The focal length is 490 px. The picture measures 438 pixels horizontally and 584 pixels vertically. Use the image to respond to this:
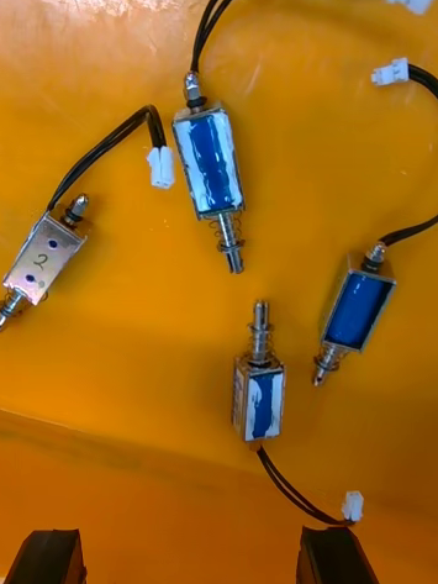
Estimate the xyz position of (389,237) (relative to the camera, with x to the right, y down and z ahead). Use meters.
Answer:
(0.054, -0.017, 0.157)

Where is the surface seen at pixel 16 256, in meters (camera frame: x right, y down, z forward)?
(-0.071, -0.012, 0.166)

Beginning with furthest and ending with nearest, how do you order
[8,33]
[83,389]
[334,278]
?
[83,389] → [334,278] → [8,33]

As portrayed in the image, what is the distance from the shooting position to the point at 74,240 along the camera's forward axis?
0.151 meters

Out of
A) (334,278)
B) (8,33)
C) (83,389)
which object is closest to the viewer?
(8,33)

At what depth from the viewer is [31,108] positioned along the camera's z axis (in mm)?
147

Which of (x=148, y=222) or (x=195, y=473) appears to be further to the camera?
(x=195, y=473)

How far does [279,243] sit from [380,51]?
0.202 ft

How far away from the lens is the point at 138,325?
17.6 cm

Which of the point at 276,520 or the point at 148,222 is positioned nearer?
the point at 148,222

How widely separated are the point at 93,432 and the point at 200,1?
6.21 inches

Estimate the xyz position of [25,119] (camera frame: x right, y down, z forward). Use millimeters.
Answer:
(-60, -53, 148)

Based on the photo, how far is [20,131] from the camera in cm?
15.0

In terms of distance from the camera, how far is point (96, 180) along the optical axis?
6.14 inches

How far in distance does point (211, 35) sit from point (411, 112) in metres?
0.062

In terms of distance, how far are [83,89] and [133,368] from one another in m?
0.098

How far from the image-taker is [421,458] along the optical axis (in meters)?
0.197

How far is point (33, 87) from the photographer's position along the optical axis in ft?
0.475

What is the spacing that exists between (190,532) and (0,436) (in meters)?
0.083

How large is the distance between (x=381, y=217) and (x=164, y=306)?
78mm

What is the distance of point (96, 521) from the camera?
0.541 feet

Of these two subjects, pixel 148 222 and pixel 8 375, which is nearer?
pixel 148 222

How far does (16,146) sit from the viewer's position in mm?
152
